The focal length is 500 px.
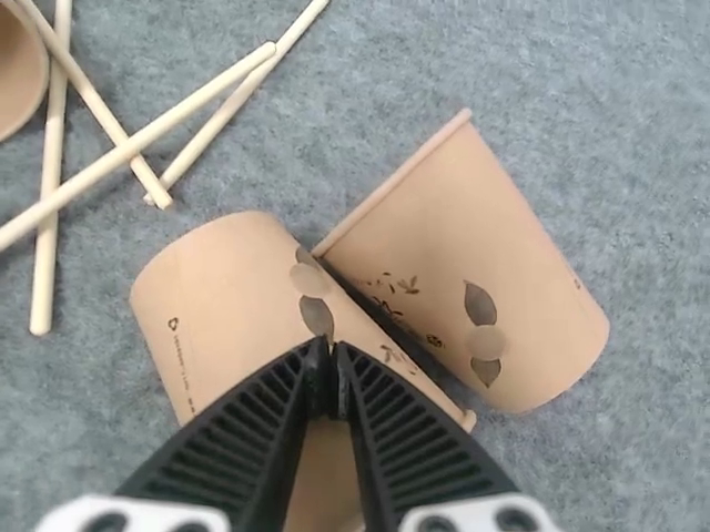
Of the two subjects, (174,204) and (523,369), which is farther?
(174,204)

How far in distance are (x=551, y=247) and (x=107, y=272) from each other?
0.152m

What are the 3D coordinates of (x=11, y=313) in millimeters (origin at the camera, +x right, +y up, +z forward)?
(-115, -15, 163)

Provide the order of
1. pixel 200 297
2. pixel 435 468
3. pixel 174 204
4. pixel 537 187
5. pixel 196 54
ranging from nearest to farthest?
pixel 435 468 < pixel 200 297 < pixel 174 204 < pixel 196 54 < pixel 537 187

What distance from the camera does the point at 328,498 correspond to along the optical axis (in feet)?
0.393

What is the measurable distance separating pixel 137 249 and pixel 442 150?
0.377 ft

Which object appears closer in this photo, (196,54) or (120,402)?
(120,402)

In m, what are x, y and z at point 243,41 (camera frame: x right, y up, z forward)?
(-0.056, 0.103, 0.230)

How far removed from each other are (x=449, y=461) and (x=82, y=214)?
0.158 metres

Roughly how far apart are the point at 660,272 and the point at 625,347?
51 mm

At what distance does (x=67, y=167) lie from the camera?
0.185 meters

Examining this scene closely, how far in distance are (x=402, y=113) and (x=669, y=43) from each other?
216 mm

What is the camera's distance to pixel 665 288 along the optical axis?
0.830 ft

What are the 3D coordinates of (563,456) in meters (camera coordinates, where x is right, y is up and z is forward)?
(0.080, -0.077, 0.204)

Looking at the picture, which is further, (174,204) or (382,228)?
(174,204)

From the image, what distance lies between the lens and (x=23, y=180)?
0.179 m

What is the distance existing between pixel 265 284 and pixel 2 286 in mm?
93

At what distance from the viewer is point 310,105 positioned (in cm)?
22.8

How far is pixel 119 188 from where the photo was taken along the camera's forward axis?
0.617ft

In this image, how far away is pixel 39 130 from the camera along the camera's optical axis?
0.609ft

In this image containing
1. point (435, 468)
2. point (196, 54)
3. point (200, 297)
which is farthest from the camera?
point (196, 54)

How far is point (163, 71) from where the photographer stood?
212 millimetres

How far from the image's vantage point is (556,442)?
0.205m
